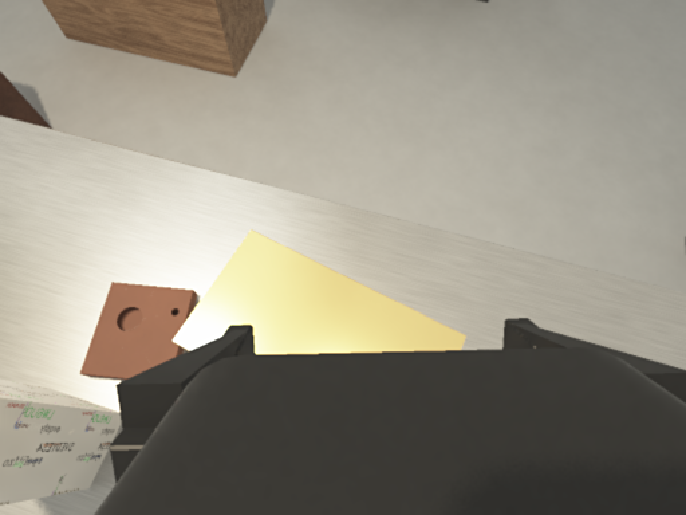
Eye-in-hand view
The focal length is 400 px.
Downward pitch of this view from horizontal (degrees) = 66
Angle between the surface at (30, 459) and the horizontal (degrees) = 90
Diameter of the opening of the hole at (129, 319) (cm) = 2.3
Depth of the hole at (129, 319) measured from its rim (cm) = 0.8
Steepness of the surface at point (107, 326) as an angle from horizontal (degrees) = 0
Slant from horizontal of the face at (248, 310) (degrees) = 0
